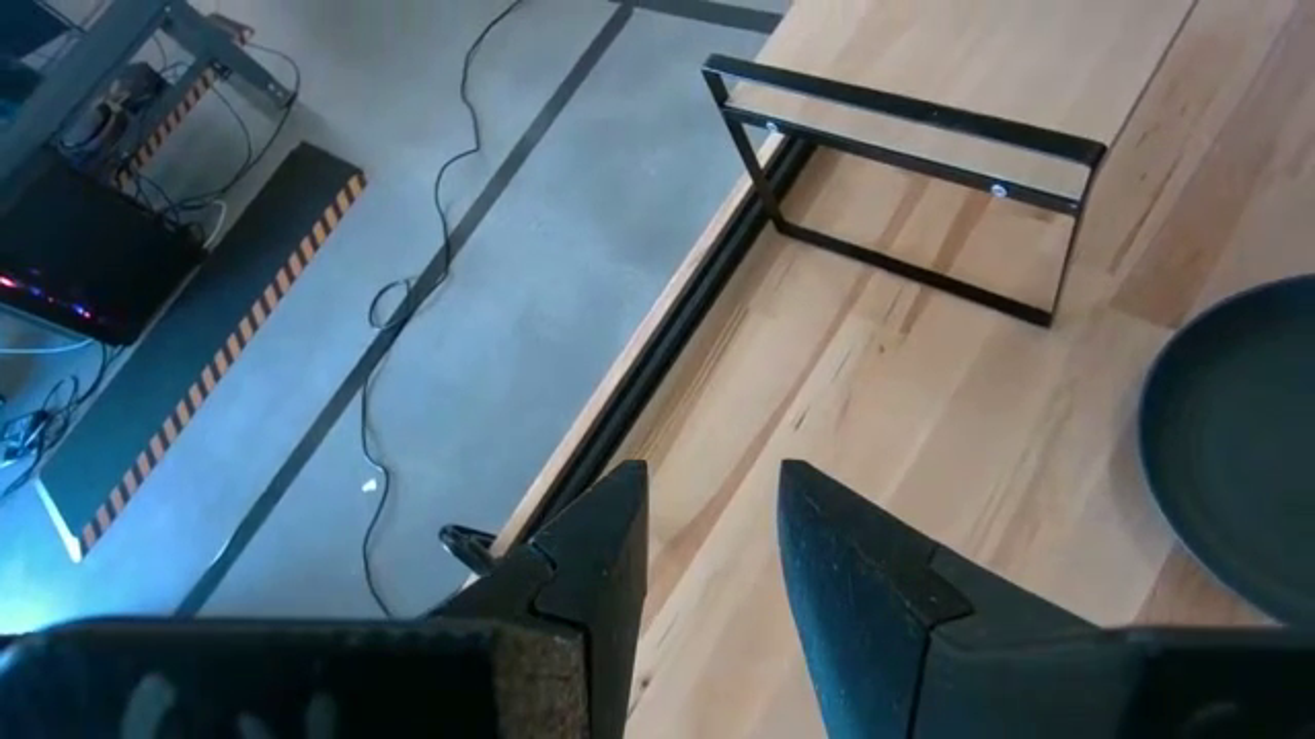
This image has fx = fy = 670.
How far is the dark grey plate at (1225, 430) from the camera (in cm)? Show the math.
Actual size: about 15.3 cm
Edge pixels: (1226, 300), (1226, 584)
Apparent size = 584 - 300 = 284 px
Distance = focal length * actual size / apparent size = 670 * 15.3 / 284 = 36.1 cm
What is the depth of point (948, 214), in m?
0.472
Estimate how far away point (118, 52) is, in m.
2.173
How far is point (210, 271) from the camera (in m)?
2.342
